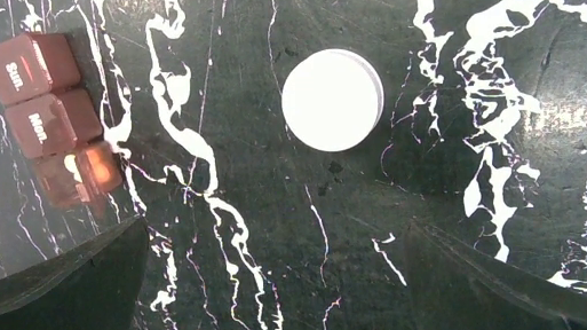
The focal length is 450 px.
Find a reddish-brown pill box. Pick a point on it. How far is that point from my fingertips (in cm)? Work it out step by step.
Where the fingertips would meet: pixel (273, 228), depth ~ 14.9 cm
Reddish-brown pill box: pixel (26, 67), depth ~ 20.9 cm
Forward = object depth - fingertip depth = 20.9 - 14.9 = 6.0 cm
Right of the fingertips ~ -11.6 cm
Down from the fingertips ~ -6.7 cm
Total distance = sqrt(forward**2 + right**2 + down**2) = sqrt(6.0**2 + (-11.6)**2 + (-6.7)**2) = 14.7 cm
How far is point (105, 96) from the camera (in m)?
0.228
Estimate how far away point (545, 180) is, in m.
0.169
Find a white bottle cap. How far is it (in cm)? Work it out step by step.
Pixel: (334, 89)
Opposite edges: (296, 136), (368, 64)
Size in pixels = sqrt((368 - 296)**2 + (136 - 64)**2) = 102 px
True size ~ 4.0 cm
Distance from the camera = focal length * true size / size in pixels = 450 * 4.0 / 102 = 17.6 cm
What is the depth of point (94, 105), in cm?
23.3
